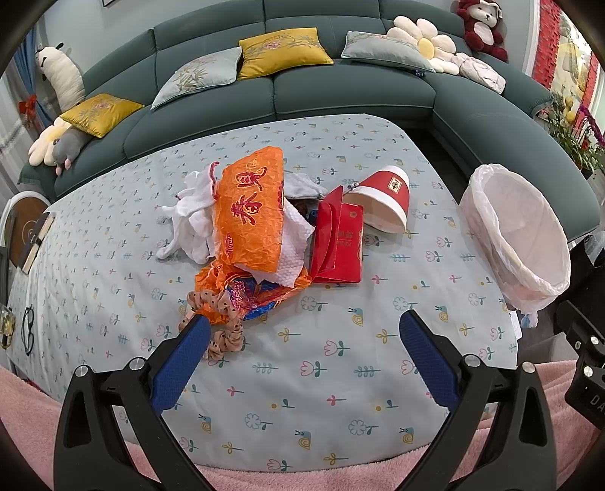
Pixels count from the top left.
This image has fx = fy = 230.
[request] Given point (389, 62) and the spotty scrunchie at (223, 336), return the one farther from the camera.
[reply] Probably point (389, 62).
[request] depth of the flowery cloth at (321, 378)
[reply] Estimated at 19.0 cm.
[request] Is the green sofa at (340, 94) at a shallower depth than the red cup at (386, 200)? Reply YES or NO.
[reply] NO
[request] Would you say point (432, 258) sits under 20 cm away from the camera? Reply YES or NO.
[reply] NO
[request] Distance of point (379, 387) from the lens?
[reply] 17.9 cm, roughly.
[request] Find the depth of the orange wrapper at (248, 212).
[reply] Depth: 22.2 cm.
